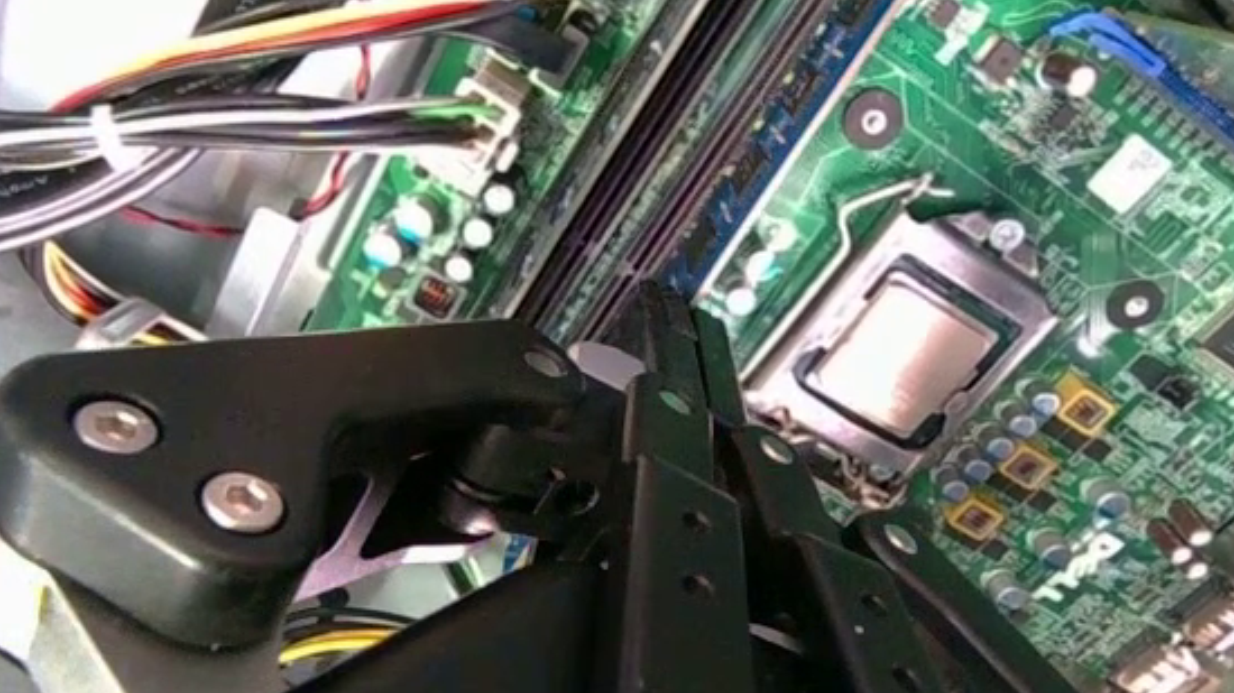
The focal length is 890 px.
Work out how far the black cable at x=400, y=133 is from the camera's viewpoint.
145 mm.
